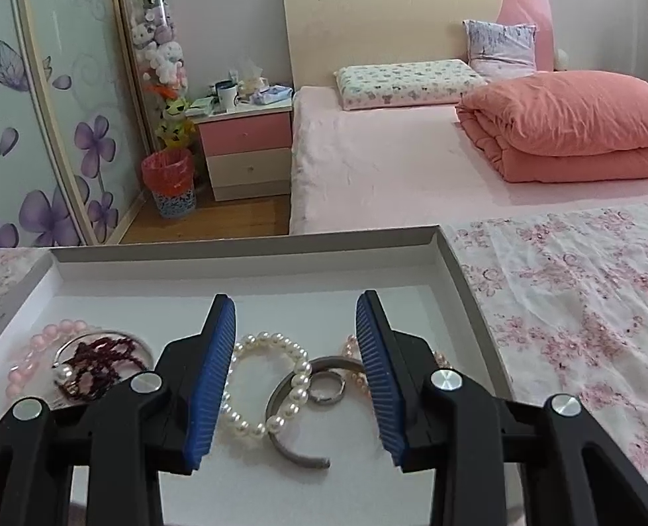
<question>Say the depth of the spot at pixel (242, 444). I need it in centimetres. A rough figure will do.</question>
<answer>Depth: 20 centimetres.</answer>
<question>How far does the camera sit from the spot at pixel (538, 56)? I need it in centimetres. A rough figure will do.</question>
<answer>That's 179 centimetres.</answer>
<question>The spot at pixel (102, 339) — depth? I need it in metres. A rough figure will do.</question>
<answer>That's 0.23 metres.</answer>
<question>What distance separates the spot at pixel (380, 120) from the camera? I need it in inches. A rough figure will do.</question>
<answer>I'd estimate 58 inches.</answer>
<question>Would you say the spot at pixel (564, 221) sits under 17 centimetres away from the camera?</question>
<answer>nope</answer>
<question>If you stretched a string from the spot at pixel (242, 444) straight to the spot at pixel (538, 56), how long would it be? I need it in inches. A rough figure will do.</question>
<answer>Roughly 91 inches.</answer>
